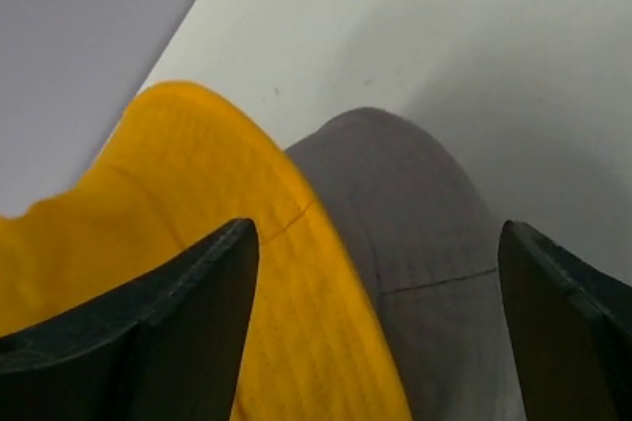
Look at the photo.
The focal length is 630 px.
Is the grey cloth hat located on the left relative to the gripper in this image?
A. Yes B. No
B. No
